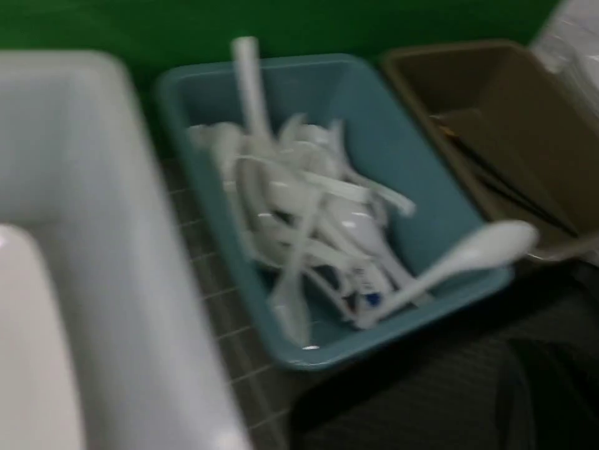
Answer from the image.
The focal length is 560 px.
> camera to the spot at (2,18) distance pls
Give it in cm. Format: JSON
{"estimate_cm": 40.1}
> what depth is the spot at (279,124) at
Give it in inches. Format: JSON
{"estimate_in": 23.9}
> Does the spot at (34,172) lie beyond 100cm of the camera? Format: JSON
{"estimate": false}
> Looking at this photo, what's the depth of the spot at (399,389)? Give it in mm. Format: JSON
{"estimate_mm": 483}
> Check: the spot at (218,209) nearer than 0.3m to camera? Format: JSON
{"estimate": false}
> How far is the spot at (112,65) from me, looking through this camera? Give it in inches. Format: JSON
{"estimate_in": 16.6}
